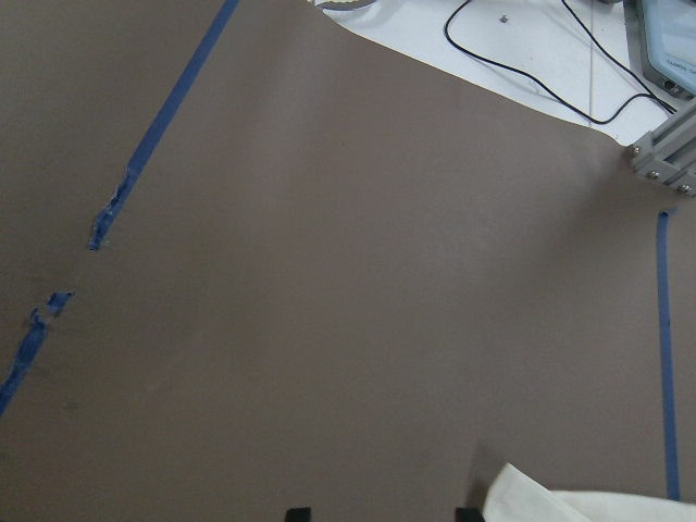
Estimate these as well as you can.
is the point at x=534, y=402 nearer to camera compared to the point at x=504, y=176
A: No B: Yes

B: Yes

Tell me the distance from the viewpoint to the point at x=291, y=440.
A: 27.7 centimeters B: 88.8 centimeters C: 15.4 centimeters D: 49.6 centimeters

A: 27.7 centimeters

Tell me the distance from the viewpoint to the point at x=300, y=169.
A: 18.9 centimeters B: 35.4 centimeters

B: 35.4 centimeters

